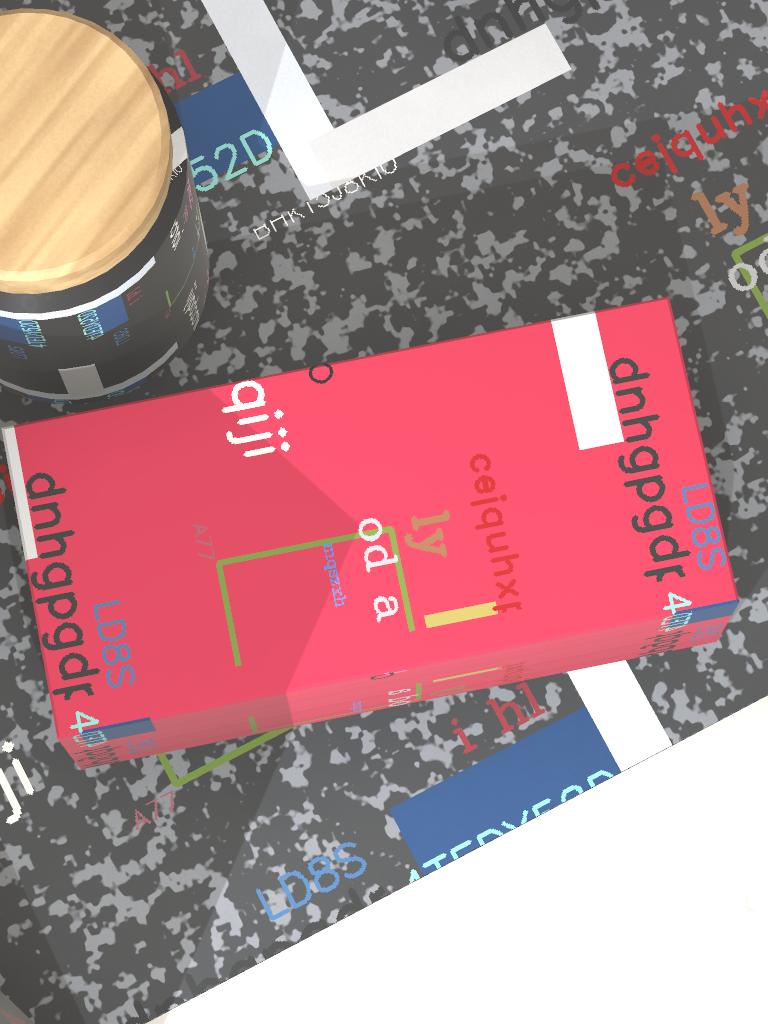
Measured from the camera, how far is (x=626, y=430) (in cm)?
82.3

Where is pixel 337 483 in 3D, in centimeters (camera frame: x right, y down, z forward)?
(-1.2, -0.8, 82.1)

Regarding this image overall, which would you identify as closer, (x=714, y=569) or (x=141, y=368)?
(x=714, y=569)

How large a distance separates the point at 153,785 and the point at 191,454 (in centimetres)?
10.3

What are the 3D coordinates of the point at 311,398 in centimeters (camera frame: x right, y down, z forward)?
(-1.9, -3.0, 82.6)

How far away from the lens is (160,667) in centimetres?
81.0

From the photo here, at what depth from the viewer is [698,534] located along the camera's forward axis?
817 millimetres

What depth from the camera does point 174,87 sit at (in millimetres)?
910

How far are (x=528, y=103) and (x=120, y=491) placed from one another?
18.3 cm

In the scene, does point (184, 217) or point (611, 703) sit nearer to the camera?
point (184, 217)

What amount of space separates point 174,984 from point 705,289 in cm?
25.1

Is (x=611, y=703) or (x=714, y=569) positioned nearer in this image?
(x=714, y=569)

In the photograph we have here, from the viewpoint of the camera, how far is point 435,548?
817 millimetres

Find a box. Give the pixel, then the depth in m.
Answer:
(369, 533), 0.818 m

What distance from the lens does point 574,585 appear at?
814 mm

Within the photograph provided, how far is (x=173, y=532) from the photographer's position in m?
0.818

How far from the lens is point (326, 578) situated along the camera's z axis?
32.09 inches

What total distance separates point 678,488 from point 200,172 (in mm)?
183
